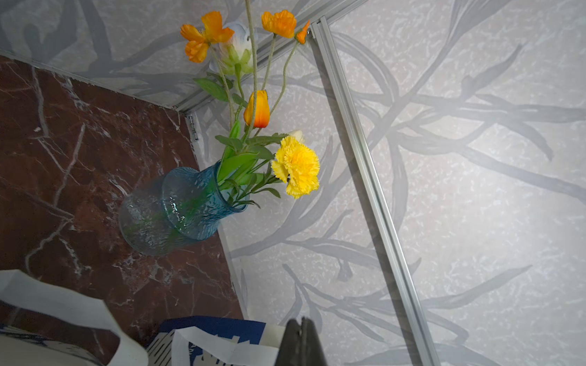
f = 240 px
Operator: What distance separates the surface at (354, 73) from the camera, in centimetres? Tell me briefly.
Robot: From the lens, the surface at (354, 73) is about 50.3 centimetres away.
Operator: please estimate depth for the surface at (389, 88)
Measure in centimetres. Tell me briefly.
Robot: From the viewpoint of this photo, the surface at (389, 88) is 47.9 centimetres away.
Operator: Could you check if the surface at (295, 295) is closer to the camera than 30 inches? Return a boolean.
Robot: True
